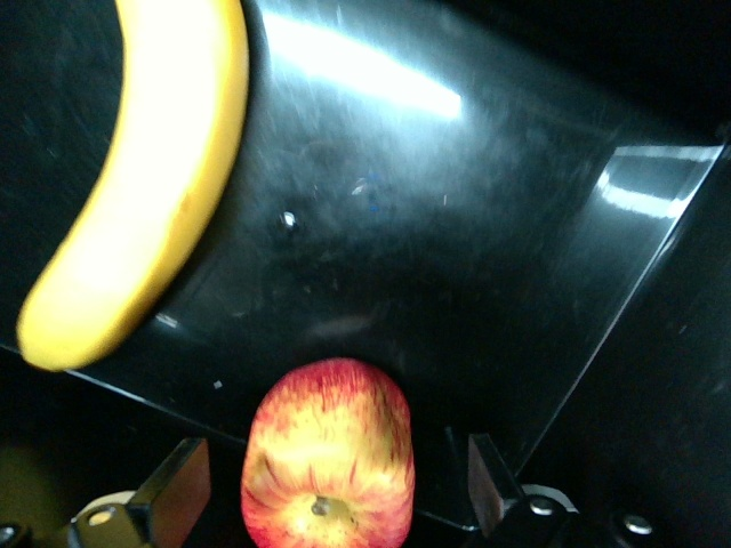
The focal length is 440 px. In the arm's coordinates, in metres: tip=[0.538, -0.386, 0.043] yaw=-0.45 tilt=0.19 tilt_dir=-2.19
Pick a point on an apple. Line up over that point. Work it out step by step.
Apple: at (328, 462)
Spot straight below the gripper: (341, 446)
Offset right in the picture ~ -0.002 m
Offset up in the picture ~ 0.008 m (as if seen from straight overhead; perspective puts the point's pixel below the landing spot)
Picture right, in the arm's axes = (cos(yaw), sin(yaw)) = (cos(-0.45), sin(-0.45)) = (0.900, -0.435)
Picture up, in the arm's axes = (-sin(yaw), cos(yaw)) = (0.435, 0.900)
Move = offset right * picture right + offset up * picture up = -0.002 * (0.900, -0.435) + 0.008 * (0.435, 0.900) = (0.002, 0.008) m
Goal = tip + move = (0.538, -0.386) + (0.002, 0.008) = (0.540, -0.378) m
Length of the move = sqrt(0.002**2 + 0.008**2) = 0.008 m
Already lined up (within 0.02 m)? 0.008 < 0.02, so yes
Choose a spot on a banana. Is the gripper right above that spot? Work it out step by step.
Banana: at (151, 204)
Spot straight below the gripper: (341, 446)
Offset right in the picture ~ -0.062 m
Offset up in the picture ~ 0.089 m
Picture right, in the arm's axes = (cos(yaw), sin(yaw)) = (cos(-0.45), sin(-0.45)) = (0.900, -0.435)
Picture up, in the arm's axes = (-sin(yaw), cos(yaw)) = (0.435, 0.900)
Move = offset right * picture right + offset up * picture up = -0.062 * (0.900, -0.435) + 0.089 * (0.435, 0.900) = (-0.017, 0.107) m
Goal = tip + move = (0.538, -0.386) + (-0.017, 0.107) = (0.521, -0.279) m
Length of the move = sqrt((-0.017)**2 + 0.107**2) = 0.108 m
Lined up (within 0.02 m)? 0.108 >= 0.02, so no
